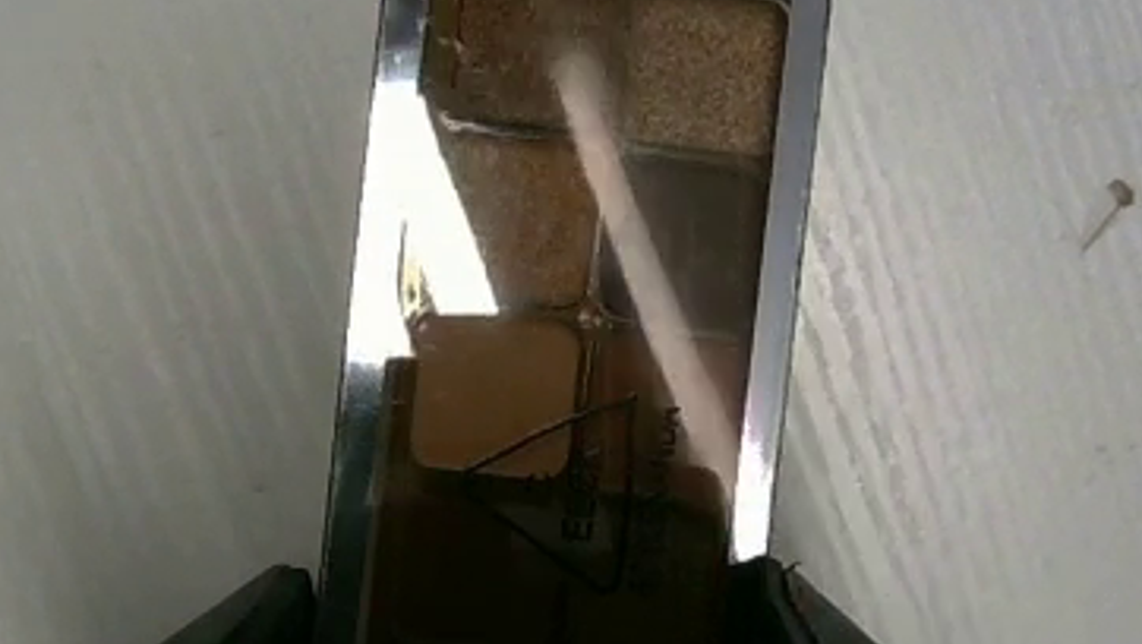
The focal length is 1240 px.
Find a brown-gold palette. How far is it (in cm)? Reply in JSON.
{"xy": [597, 102], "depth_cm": 14.2}
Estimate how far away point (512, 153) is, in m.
0.141
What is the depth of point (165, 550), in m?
0.162
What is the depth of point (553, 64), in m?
0.141
